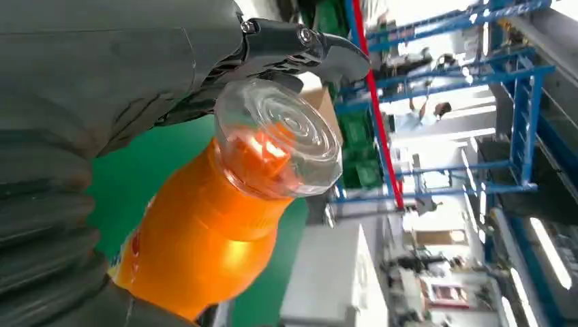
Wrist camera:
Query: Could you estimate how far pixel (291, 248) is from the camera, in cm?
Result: 80.8 cm.
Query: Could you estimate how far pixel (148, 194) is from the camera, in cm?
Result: 41.0 cm.
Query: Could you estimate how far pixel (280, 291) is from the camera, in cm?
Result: 71.5 cm.
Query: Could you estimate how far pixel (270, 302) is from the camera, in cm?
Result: 66.7 cm.
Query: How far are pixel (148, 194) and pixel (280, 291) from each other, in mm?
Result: 442 mm.
